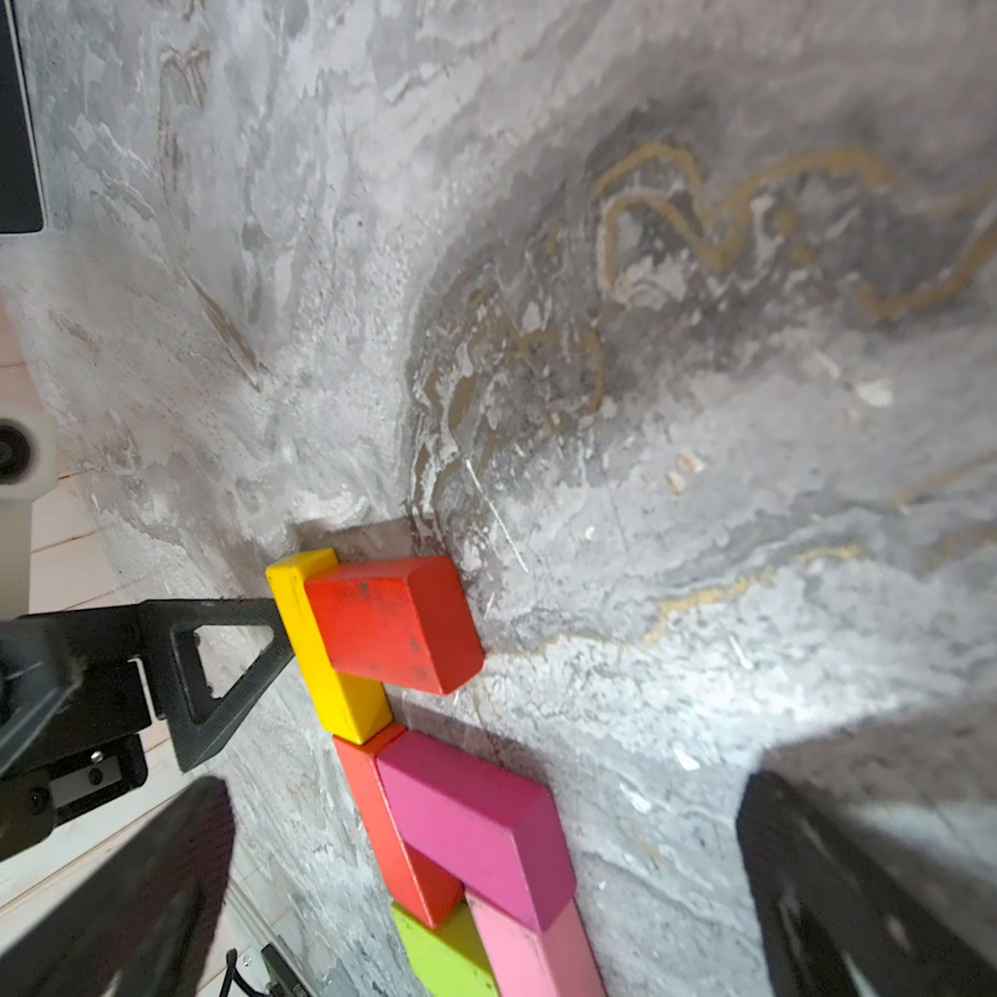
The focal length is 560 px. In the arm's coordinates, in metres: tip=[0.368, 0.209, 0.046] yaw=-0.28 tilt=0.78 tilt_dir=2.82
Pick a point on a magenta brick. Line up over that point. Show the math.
Magenta brick: at (480, 818)
Where the gripper would land: (605, 702)
Error right in the picture ≈ -0.023 m
Error up in the picture ≈ -0.041 m
Picture right, in the arm's axes = (cos(yaw), sin(yaw)) = (cos(-0.28), sin(-0.28)) = (0.961, -0.276)
Picture up, in the arm's axes = (-sin(yaw), cos(yaw)) = (0.276, 0.961)
Move = error right * picture right + error up * picture up = -0.023 * (0.961, -0.276) + (-0.041) * (0.276, 0.961) = (-0.033, -0.033) m
New position = tip + move = (0.368, 0.209) + (-0.033, -0.033) = (0.335, 0.176) m
Length of the move = sqrt((-0.033)^2 + (-0.033)^2) = 0.047 m
Lined up to begin with (within 0.02 m)? 0.047 >= 0.02, so no
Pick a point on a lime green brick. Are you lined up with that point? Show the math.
Lime green brick: at (447, 953)
Where the gripper would land: (605, 702)
Error right in the picture ≈ -0.040 m
Error up in the picture ≈ -0.122 m
Picture right, in the arm's axes = (cos(yaw), sin(yaw)) = (cos(-0.28), sin(-0.28)) = (0.961, -0.276)
Picture up, in the arm's axes = (-sin(yaw), cos(yaw)) = (0.276, 0.961)
Move = error right * picture right + error up * picture up = -0.040 * (0.961, -0.276) + (-0.122) * (0.276, 0.961) = (-0.072, -0.106) m
New position = tip + move = (0.368, 0.209) + (-0.072, -0.106) = (0.296, 0.103) m
Length of the move = sqrt((-0.072)^2 + (-0.106)^2) = 0.128 m
Lined up (within 0.02 m)? 0.128 >= 0.02, so no
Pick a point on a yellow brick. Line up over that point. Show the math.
Yellow brick: at (352, 704)
Where the gripper would land: (605, 702)
Error right in the picture ≈ -0.083 m
Error up in the picture ≈ -0.048 m
Picture right, in the arm's axes = (cos(yaw), sin(yaw)) = (cos(-0.28), sin(-0.28)) = (0.961, -0.276)
Picture up, in the arm's axes = (-sin(yaw), cos(yaw)) = (0.276, 0.961)
Move = error right * picture right + error up * picture up = -0.083 * (0.961, -0.276) + (-0.048) * (0.276, 0.961) = (-0.093, -0.023) m
New position = tip + move = (0.368, 0.209) + (-0.093, -0.023) = (0.275, 0.186) m
Length of the move = sqrt((-0.093)^2 + (-0.023)^2) = 0.096 m
Lined up to begin with (within 0.02 m)? 0.096 >= 0.02, so no
